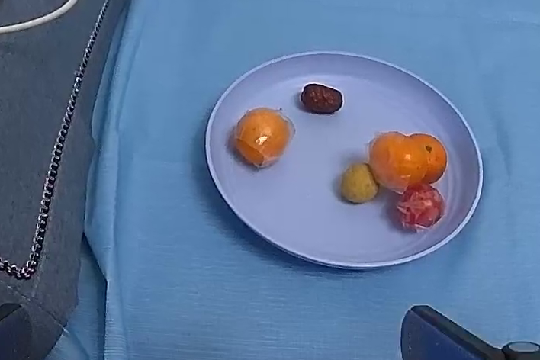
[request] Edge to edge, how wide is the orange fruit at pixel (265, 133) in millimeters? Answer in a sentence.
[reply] I'd estimate 41 millimeters.
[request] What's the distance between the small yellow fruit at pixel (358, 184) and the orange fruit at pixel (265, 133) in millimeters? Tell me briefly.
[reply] 73 millimeters or so.
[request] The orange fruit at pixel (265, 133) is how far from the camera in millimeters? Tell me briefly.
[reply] Looks like 391 millimeters.
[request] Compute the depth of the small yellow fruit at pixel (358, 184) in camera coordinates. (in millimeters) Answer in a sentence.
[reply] It's about 376 millimeters away.
